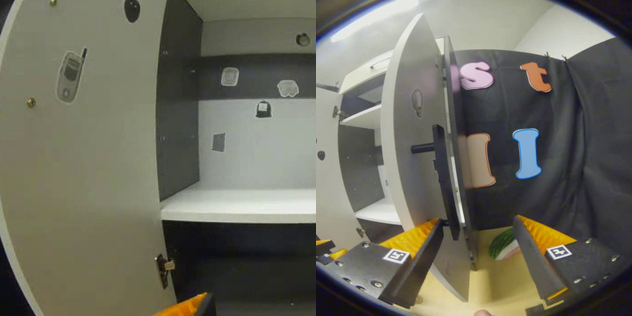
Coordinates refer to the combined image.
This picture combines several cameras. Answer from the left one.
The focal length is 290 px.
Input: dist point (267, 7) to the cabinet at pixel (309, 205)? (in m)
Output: The distance is about 0.481 metres.
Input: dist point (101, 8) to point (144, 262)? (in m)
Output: The distance is about 0.324 metres.
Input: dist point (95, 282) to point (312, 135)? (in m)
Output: The distance is about 0.531 metres.
